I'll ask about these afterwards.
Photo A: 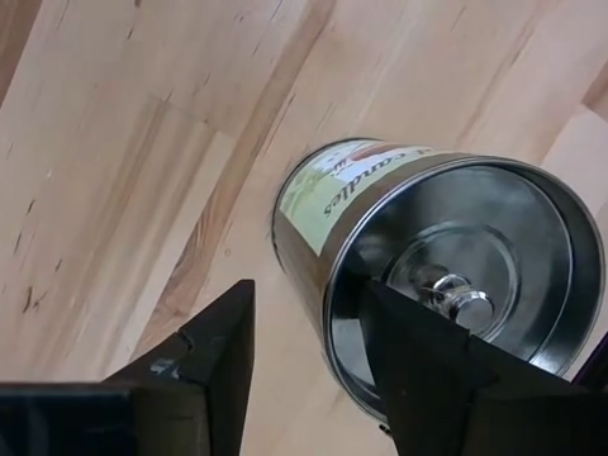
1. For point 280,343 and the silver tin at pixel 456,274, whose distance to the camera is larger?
point 280,343
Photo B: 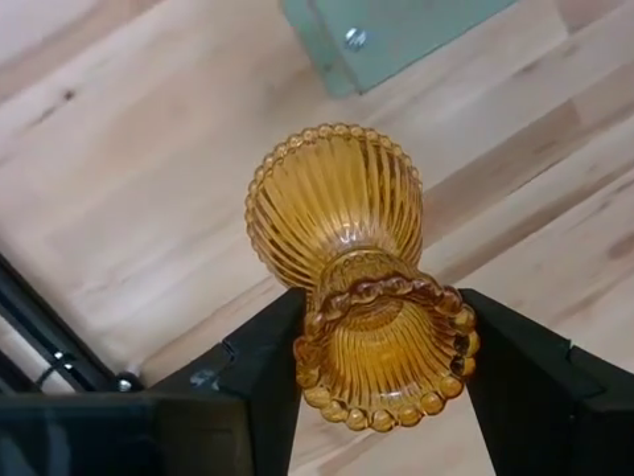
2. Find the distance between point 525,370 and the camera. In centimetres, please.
6.8
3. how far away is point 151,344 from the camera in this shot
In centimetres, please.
37.8
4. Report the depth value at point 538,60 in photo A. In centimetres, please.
17.1
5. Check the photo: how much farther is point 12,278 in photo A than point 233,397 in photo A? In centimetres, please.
8.7
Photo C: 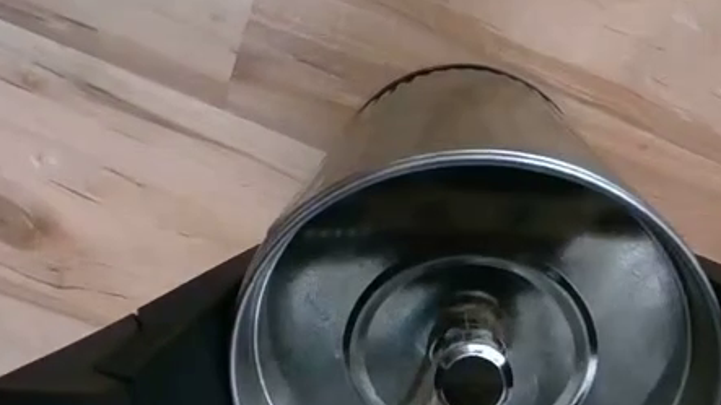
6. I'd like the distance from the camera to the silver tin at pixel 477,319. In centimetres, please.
7.2
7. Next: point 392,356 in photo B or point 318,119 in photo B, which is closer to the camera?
point 392,356 in photo B
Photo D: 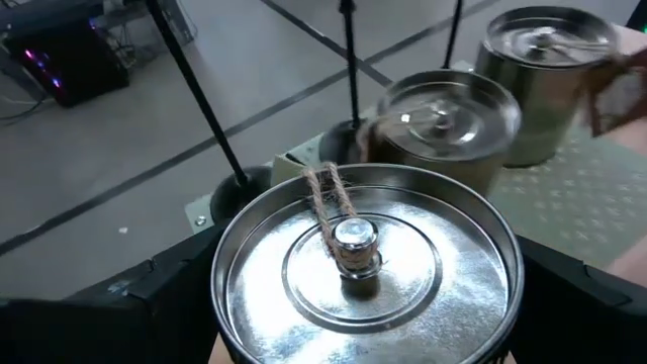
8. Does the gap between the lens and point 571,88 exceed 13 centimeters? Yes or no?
Yes.
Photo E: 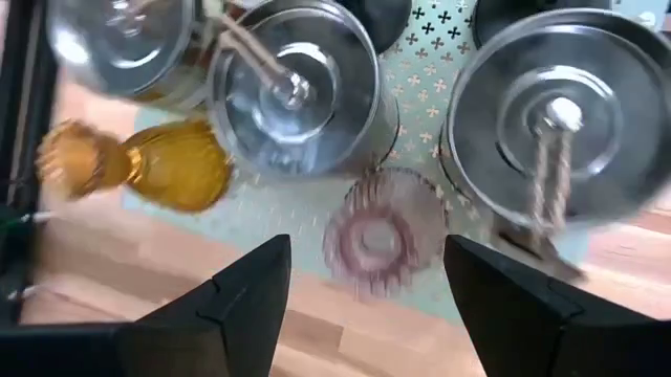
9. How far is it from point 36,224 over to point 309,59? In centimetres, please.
52.9
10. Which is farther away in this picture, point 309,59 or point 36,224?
point 36,224
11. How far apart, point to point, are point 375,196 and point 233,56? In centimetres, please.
9.2
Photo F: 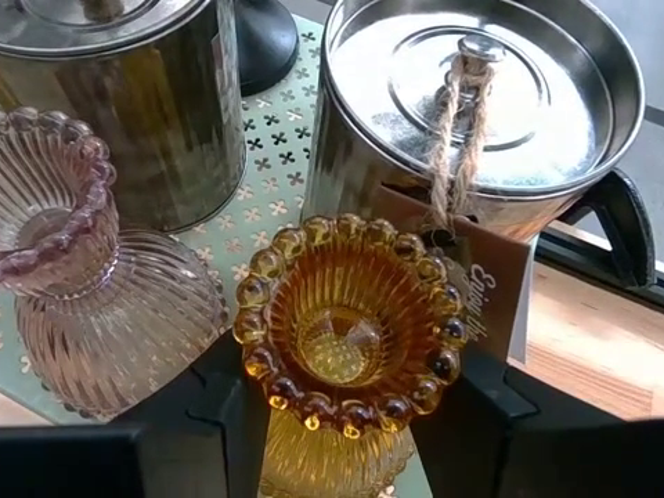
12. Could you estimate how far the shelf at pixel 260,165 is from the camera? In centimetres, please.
19.8
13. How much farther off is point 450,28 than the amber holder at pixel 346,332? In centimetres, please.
2.8
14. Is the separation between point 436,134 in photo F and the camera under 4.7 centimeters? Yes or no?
No.
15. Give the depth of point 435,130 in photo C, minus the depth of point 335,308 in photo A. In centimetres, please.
-2.5
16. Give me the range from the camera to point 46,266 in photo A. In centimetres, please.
16.3
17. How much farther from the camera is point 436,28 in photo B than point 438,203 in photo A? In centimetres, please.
23.6
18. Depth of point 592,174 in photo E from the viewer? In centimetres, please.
11.9
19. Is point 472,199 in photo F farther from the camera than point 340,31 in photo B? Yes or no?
No.
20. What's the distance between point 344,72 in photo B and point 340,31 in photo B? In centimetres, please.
3.0
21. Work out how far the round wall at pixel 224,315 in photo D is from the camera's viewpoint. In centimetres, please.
7.9
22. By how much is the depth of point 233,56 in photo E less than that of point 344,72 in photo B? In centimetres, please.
19.1
